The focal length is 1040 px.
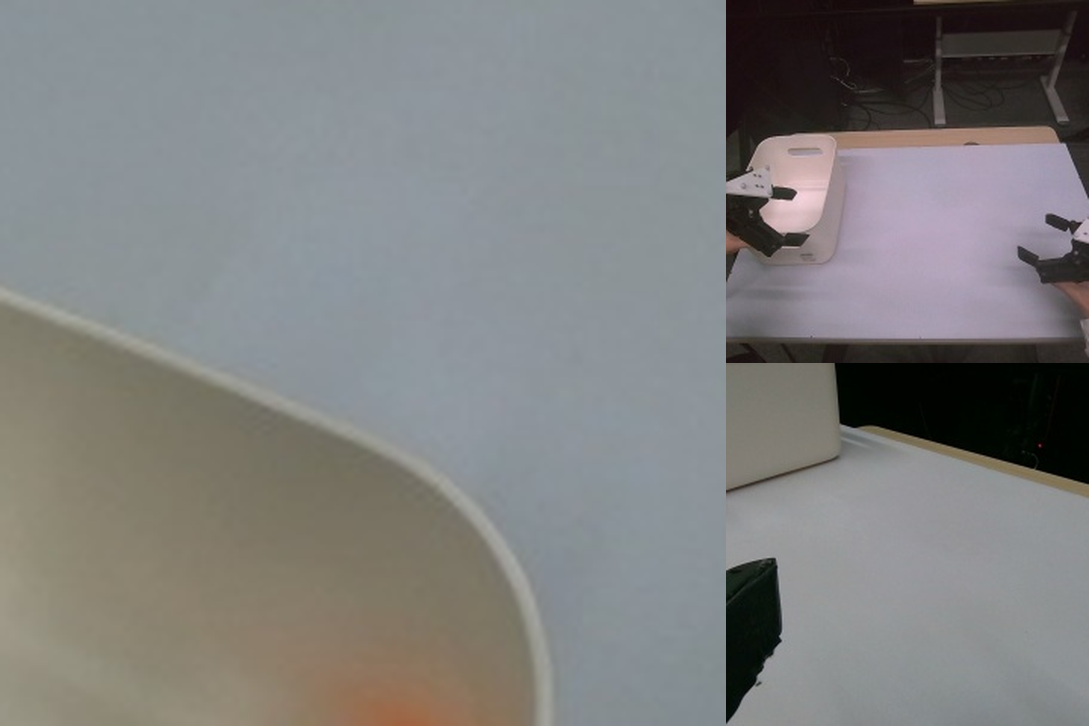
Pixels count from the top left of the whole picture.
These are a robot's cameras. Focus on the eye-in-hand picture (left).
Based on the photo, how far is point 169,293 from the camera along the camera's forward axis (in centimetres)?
34.3

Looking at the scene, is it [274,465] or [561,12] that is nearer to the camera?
[274,465]

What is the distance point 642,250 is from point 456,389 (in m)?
0.081

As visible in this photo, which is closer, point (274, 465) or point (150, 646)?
point (274, 465)

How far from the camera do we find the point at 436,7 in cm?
41.3

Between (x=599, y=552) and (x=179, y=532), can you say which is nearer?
(x=179, y=532)

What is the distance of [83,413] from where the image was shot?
168 millimetres

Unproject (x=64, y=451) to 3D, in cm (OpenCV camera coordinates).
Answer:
(-5.4, 1.6, 18.8)

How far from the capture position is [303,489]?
0.152m

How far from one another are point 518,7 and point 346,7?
67 mm

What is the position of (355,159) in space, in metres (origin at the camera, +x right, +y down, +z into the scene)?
(-0.002, -0.071, 0.370)

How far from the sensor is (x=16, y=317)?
15.2 centimetres

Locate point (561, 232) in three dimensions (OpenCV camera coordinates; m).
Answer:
(0.066, -0.043, 0.347)

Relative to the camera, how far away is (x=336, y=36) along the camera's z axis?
0.408m

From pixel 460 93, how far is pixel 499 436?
0.145 metres

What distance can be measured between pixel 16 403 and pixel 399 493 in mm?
79

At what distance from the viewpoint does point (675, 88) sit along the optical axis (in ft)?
1.247

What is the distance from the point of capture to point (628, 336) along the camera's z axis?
0.322 m

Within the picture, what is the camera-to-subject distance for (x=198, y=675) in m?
0.266

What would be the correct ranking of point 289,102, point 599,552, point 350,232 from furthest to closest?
point 289,102 > point 350,232 > point 599,552

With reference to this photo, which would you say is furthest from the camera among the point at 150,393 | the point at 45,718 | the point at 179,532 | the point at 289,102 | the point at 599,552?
the point at 289,102

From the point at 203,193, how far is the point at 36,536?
15.7cm

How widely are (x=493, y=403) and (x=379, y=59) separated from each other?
0.157 meters
